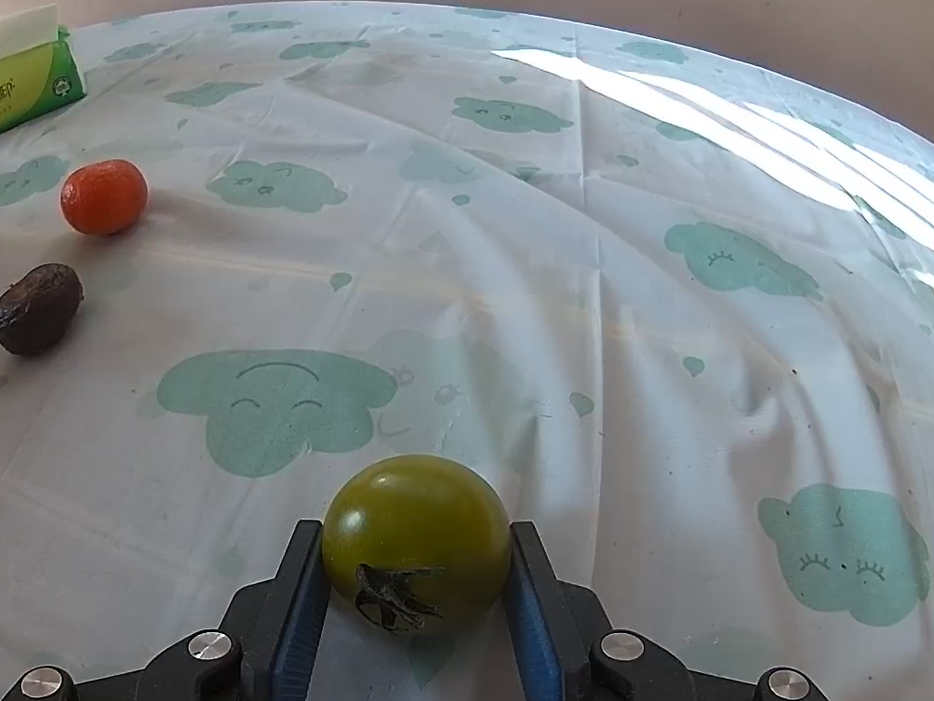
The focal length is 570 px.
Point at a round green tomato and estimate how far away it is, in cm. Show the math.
Position in the image: (418, 529)
Endpoints: (322, 545), (509, 545)
Size in pixels = 509 - 322 = 187 px
True size: about 3.6 cm
Depth = focal length * true size / size in pixels = 570 * 3.6 / 187 = 11.0 cm
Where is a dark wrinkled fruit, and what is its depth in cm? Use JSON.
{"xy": [35, 310], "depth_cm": 15.6}
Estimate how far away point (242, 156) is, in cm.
25.3
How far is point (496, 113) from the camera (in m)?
0.28
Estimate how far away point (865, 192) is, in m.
0.26
